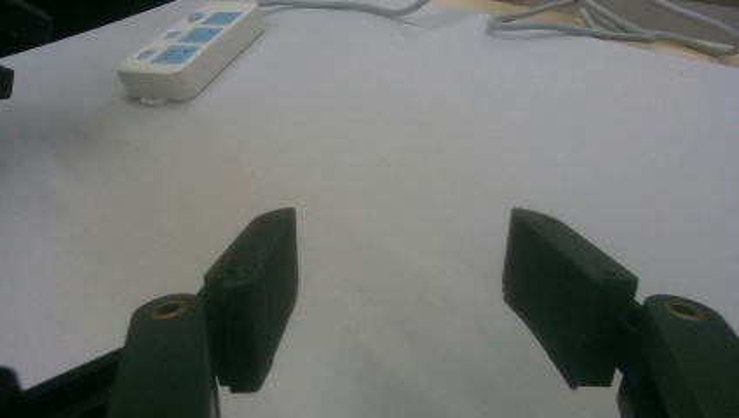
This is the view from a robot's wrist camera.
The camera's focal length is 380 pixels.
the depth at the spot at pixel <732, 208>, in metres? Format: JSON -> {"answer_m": 0.219}
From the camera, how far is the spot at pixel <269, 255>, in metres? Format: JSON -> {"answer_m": 0.077}
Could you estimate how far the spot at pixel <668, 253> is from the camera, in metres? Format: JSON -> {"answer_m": 0.202}
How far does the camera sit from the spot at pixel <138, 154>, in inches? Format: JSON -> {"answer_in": 11.3}
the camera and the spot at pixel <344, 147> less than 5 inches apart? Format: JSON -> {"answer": false}
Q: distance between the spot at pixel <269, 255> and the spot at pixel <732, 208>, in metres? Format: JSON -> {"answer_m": 0.273}
